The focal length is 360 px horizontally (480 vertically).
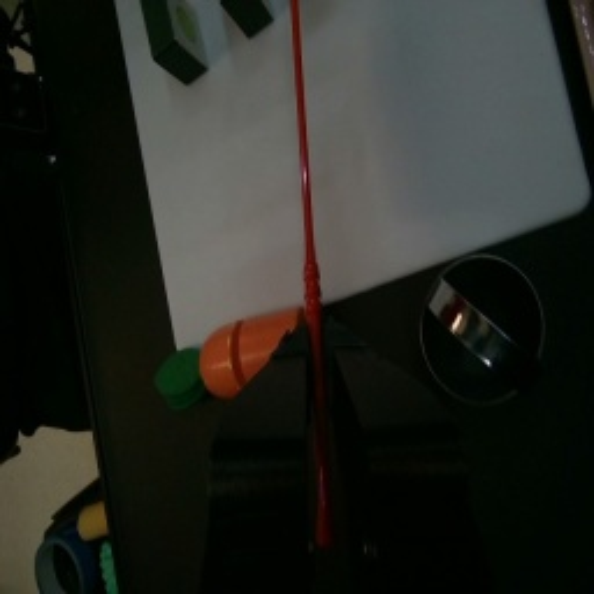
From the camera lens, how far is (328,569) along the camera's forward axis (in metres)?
0.236

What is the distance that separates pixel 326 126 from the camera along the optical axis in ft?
0.765

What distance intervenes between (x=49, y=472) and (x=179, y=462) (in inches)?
43.99

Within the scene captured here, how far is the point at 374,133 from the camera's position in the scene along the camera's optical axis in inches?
8.71

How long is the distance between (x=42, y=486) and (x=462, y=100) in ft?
4.558

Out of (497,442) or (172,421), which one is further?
(172,421)

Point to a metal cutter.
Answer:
(476, 326)

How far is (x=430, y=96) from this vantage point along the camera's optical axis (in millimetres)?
208

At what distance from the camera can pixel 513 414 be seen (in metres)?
0.195

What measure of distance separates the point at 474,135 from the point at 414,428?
170 millimetres

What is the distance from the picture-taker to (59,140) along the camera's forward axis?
1.085ft

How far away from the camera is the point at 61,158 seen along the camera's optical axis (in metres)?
0.330

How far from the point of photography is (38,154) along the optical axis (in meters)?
0.333

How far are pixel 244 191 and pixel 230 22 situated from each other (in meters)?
0.092

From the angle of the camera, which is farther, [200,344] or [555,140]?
[200,344]

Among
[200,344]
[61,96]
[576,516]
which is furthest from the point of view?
[61,96]

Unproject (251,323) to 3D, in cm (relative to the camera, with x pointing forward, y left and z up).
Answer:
(23.3, 3.1, -1.2)

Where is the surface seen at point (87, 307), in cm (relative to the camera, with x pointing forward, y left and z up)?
(31.9, 18.8, -0.6)
